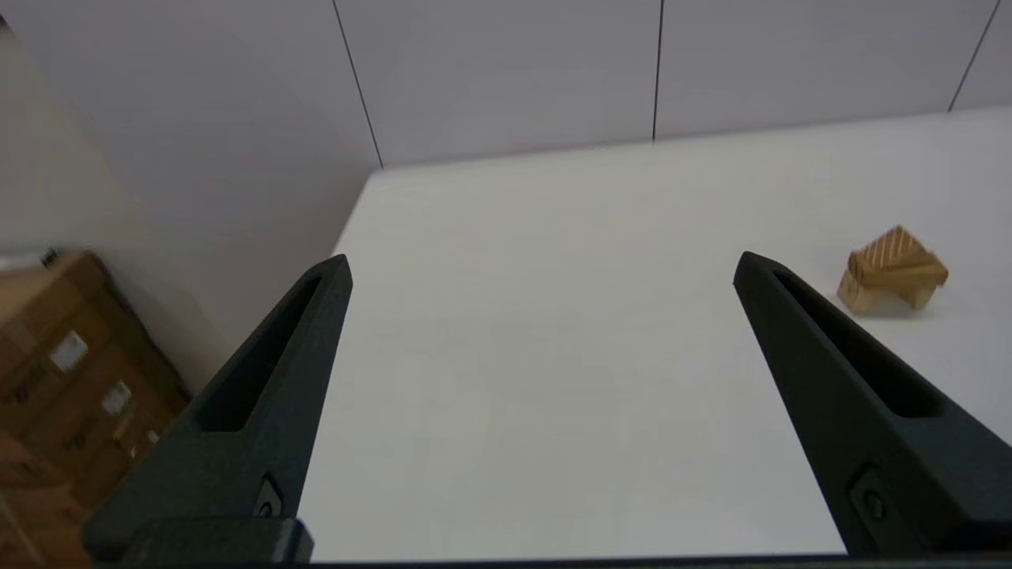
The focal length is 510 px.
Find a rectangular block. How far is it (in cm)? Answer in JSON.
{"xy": [901, 273], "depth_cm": 40.7}
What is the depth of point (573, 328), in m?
0.460
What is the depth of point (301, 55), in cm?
66.0
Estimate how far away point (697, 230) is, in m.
0.555
